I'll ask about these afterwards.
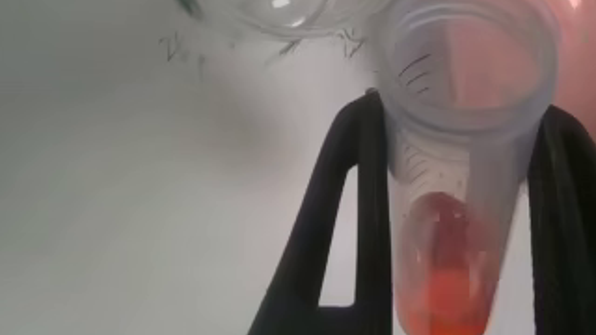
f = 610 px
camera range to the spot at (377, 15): 29.2 centimetres
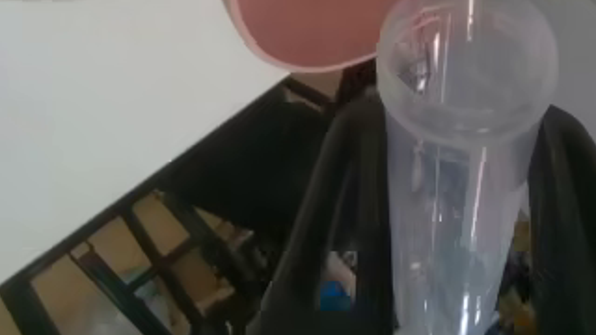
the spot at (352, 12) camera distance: 26.9 centimetres
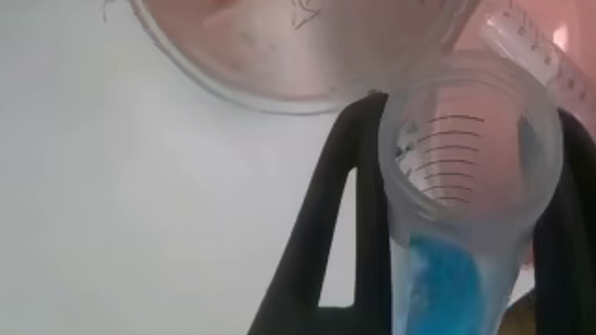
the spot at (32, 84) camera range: 22.3 centimetres
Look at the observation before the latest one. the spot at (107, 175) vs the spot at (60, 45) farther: the spot at (107, 175)
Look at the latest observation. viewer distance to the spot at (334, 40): 24.8 centimetres
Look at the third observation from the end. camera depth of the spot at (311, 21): 28.6 centimetres
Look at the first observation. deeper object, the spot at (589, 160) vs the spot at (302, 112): the spot at (302, 112)
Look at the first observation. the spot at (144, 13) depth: 27.7 centimetres
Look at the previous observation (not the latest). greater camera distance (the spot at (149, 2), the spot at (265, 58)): the spot at (149, 2)
